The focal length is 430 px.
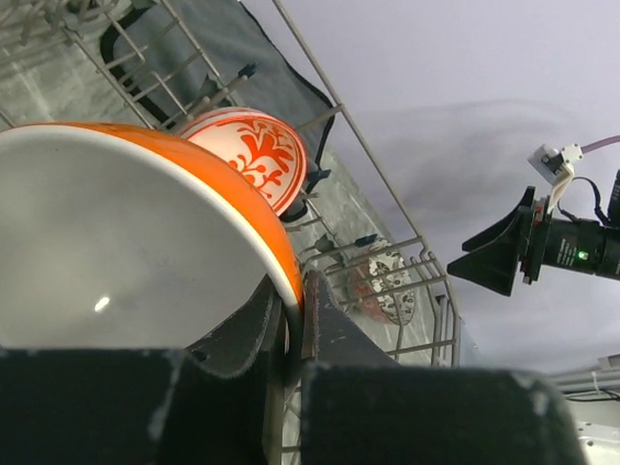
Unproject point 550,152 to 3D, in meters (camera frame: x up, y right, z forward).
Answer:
(0.089, 0.267, 0.469)

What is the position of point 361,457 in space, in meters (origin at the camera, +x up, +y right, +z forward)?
(-0.016, 0.004, 0.030)

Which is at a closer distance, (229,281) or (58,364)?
(58,364)

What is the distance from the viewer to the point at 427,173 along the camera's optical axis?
691 millimetres

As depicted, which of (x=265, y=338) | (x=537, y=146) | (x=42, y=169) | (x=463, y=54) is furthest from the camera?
(x=537, y=146)

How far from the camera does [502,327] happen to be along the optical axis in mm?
861

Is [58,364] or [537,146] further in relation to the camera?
[537,146]

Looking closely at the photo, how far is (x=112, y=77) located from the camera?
37.4cm

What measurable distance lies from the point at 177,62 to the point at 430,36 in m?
0.34

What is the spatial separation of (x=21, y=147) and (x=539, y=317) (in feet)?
2.96

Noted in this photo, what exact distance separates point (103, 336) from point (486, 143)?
1.998 feet

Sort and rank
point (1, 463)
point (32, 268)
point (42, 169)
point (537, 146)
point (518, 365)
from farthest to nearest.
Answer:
point (518, 365) → point (537, 146) → point (32, 268) → point (42, 169) → point (1, 463)

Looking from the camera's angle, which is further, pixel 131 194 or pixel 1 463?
pixel 131 194

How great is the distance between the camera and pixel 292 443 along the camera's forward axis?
0.06m

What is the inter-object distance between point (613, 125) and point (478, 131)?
0.18m

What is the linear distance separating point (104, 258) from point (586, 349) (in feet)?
3.13

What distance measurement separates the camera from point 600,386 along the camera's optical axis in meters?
0.83

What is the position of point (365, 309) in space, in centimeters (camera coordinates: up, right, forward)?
(-9.7, 7.0, 54.4)

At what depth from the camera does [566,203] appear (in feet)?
2.17

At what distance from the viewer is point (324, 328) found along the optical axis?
0.09 meters

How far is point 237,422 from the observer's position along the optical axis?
0.05 meters

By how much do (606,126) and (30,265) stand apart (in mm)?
686

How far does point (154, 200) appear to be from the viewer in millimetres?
155
